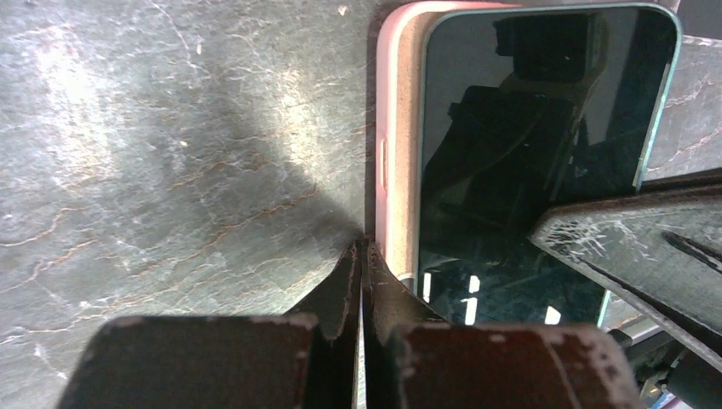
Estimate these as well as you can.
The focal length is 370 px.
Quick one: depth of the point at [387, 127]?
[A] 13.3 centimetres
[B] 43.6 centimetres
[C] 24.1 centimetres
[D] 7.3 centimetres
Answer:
A
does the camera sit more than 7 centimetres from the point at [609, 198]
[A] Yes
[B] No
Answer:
A
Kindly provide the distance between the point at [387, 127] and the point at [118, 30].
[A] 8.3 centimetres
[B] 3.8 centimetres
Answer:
A
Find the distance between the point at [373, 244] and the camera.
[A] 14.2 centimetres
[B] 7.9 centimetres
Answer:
A
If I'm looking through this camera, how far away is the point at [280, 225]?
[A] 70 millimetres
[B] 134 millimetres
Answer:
B
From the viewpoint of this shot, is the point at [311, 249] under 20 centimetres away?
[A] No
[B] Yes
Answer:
B
